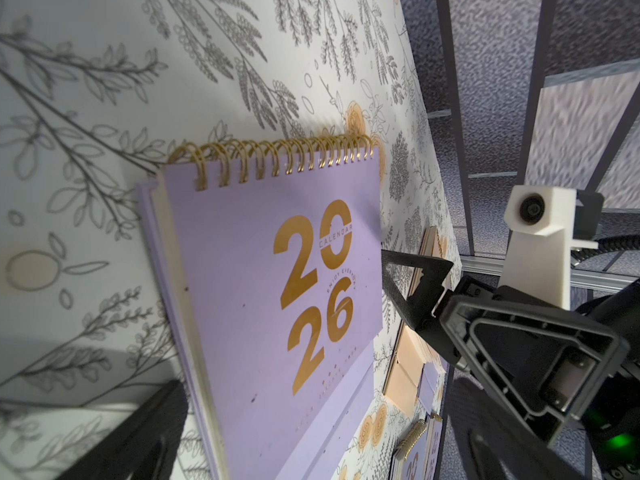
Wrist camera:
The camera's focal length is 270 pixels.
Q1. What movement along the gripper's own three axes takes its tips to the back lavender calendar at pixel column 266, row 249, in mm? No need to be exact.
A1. left 20 / up 34 / forward 35

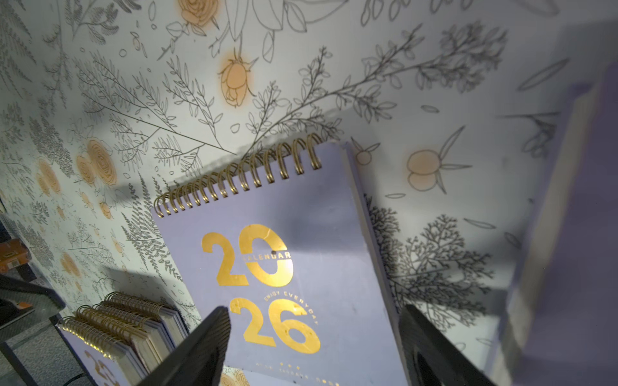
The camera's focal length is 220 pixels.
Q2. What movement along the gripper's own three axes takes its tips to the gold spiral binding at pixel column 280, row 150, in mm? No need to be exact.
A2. left 15 / up 60 / forward 35

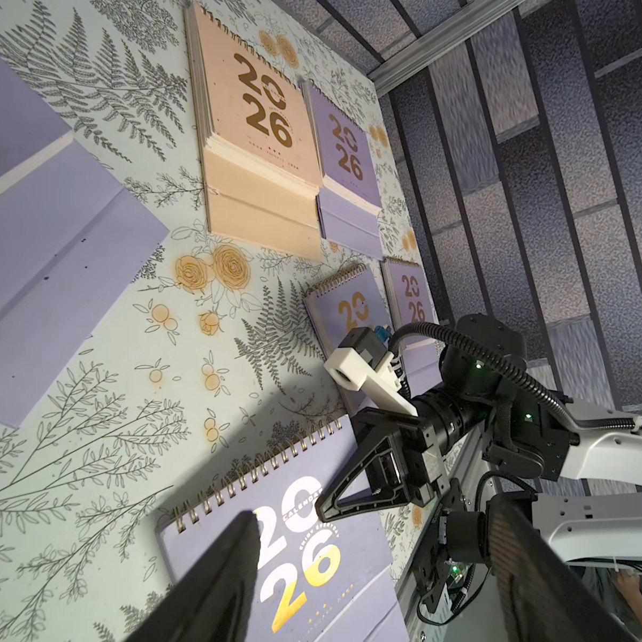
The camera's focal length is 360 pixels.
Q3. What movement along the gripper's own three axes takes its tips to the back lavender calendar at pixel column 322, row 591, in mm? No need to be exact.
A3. left 42 / down 241 / forward 111

